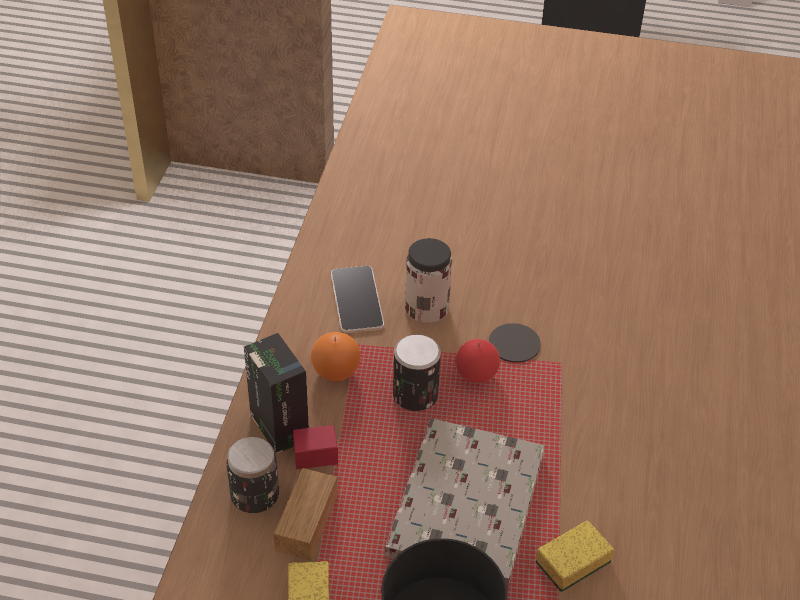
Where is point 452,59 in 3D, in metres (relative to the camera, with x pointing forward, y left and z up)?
(2.711, -0.115, 0.527)

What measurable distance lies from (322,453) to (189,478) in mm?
1195

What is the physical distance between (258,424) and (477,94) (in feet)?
3.249

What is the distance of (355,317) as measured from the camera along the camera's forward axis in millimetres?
2139

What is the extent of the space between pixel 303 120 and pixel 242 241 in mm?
399

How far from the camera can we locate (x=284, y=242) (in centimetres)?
361.3

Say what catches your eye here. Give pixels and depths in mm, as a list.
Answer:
- can (416, 372): 1931 mm
- box (468, 492): 1858 mm

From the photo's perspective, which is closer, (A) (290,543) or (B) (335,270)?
(A) (290,543)

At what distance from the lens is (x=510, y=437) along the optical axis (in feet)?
6.347

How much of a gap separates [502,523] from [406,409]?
274 millimetres

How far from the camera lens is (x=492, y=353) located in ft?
6.606

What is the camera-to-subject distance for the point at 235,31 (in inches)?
136.57

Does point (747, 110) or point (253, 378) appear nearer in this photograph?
point (253, 378)

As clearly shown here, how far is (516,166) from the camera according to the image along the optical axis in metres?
2.453

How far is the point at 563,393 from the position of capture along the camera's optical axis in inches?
80.20

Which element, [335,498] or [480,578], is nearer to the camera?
[480,578]

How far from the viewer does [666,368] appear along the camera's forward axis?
2081mm

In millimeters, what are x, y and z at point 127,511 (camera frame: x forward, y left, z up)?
(2936, 647, -502)
